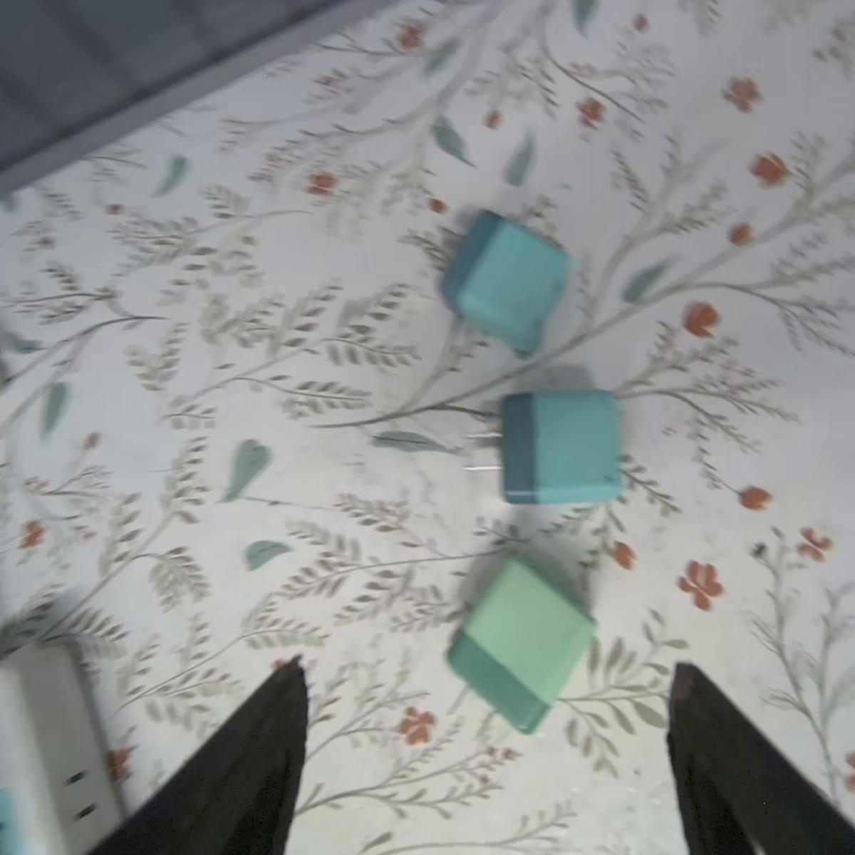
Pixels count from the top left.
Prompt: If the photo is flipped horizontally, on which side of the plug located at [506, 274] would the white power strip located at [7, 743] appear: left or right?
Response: right

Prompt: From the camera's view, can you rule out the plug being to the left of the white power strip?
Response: yes

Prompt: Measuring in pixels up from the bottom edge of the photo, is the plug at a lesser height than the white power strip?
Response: no

